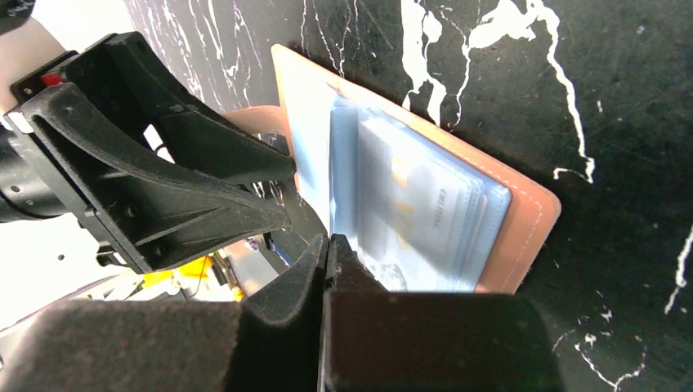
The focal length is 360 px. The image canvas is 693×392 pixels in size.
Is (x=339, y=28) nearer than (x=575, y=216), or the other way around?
(x=575, y=216)

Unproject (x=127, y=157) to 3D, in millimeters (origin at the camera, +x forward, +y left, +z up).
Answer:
(154, 97, 19)

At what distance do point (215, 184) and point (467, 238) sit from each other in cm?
12.4

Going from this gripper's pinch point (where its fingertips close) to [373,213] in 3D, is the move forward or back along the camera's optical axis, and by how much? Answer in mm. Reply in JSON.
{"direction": "forward", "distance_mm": 24}

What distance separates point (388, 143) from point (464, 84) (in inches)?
1.59

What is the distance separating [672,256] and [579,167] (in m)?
0.029

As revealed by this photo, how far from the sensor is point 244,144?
21.4cm

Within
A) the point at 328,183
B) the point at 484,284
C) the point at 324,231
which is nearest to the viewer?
the point at 484,284

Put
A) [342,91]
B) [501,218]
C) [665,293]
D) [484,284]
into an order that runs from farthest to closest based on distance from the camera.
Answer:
1. [342,91]
2. [484,284]
3. [501,218]
4. [665,293]

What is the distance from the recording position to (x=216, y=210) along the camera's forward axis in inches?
7.35

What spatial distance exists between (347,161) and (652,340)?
0.124m

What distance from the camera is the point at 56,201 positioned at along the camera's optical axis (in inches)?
7.08

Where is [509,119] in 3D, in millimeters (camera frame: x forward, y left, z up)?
(103, -47, 23)

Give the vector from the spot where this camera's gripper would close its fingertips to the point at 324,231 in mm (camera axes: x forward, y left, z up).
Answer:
(109, 8, -6)

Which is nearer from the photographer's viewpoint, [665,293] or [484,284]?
[665,293]

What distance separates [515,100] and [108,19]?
25.22 inches

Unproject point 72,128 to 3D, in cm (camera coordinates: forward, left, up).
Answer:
(13.9, 10.9, 2.8)

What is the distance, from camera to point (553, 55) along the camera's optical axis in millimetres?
86

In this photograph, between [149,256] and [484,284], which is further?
[149,256]

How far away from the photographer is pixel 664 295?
0.293 ft

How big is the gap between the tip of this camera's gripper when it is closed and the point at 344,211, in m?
0.038

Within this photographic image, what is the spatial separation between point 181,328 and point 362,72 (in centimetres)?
13.3

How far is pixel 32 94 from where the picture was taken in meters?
0.152

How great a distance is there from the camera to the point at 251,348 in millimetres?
39

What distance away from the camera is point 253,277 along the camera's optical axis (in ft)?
2.067

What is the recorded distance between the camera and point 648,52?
72 millimetres

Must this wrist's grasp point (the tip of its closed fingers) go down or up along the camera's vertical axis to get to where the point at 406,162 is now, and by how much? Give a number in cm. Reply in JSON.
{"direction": "up", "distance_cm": 3.2}
